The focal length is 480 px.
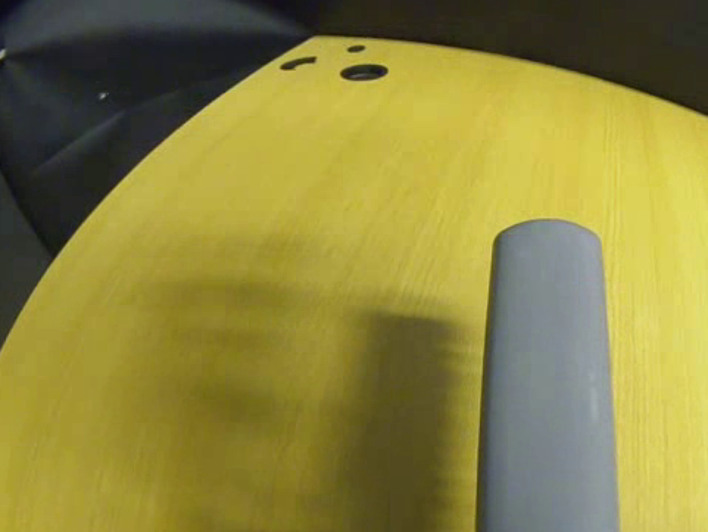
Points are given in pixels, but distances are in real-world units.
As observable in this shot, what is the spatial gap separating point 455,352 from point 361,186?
0.190 metres

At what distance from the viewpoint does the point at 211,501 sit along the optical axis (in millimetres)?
216

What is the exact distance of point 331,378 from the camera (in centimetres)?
26.8

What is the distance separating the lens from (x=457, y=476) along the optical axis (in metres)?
0.215

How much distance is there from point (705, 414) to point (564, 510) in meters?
0.213

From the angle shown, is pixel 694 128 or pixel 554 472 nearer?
pixel 554 472

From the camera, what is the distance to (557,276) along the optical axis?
12.9 cm

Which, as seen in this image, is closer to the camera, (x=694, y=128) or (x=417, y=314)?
(x=417, y=314)

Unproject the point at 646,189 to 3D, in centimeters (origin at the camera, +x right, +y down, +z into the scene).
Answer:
(26.5, -9.6, 38.3)

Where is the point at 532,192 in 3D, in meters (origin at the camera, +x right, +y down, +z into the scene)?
(0.146, -0.075, 0.381)

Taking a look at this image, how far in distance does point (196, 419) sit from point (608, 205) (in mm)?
367

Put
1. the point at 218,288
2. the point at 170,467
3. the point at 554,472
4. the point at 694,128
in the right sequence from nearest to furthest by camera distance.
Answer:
the point at 554,472
the point at 170,467
the point at 218,288
the point at 694,128

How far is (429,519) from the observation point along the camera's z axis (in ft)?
0.655

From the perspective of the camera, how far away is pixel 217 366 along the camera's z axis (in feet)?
0.908

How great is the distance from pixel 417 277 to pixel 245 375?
5.24 inches

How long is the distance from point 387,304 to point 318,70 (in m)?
0.424

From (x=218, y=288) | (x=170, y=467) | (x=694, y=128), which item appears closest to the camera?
(x=170, y=467)

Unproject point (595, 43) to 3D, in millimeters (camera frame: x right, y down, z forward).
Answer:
(256, -340, 489)

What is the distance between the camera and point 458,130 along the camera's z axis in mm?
456

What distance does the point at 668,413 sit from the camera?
8.66 inches

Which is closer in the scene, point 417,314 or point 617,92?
point 417,314

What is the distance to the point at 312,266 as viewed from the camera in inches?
13.08

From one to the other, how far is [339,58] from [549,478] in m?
0.638
